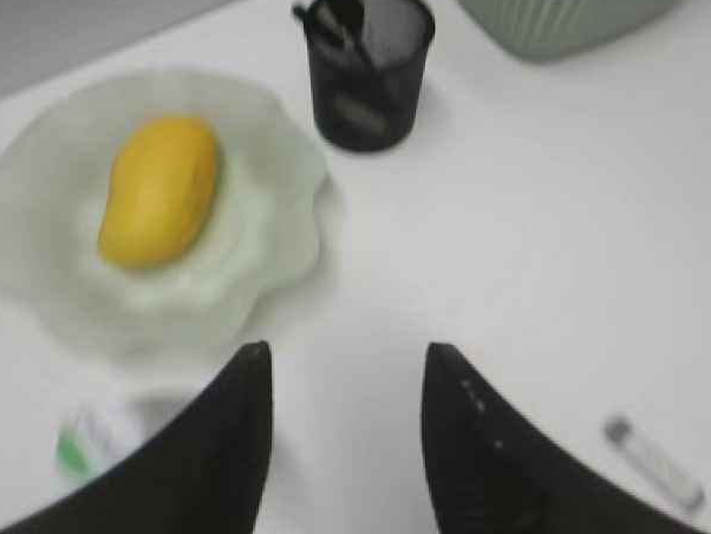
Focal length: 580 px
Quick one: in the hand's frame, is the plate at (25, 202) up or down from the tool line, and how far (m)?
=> down: 0.041
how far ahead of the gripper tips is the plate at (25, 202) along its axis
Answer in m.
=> 0.251
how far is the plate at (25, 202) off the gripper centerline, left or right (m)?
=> left: 0.199
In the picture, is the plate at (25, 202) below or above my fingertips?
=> above
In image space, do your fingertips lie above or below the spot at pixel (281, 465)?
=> above
